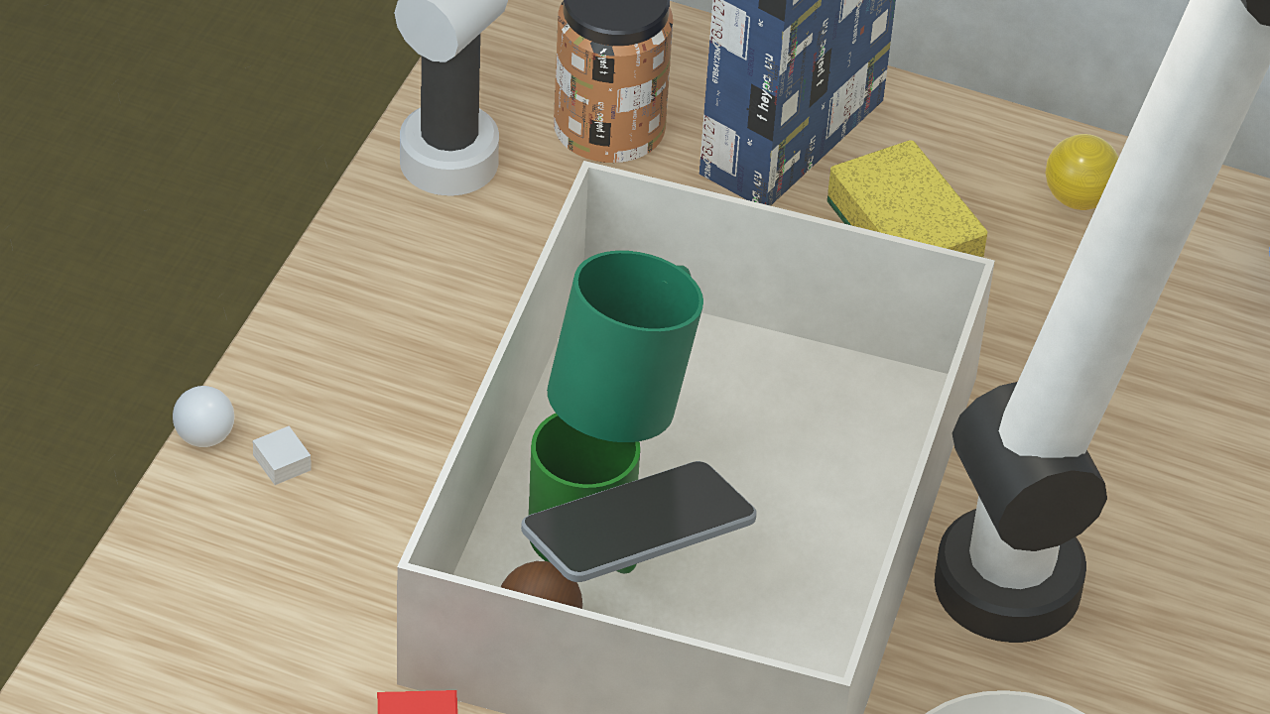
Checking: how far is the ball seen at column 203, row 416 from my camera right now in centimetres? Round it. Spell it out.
two hundred sixty-seven centimetres
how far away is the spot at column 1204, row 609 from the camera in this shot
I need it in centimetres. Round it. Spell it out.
two hundred sixty-four centimetres
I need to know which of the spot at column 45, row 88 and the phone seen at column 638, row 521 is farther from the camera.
the spot at column 45, row 88
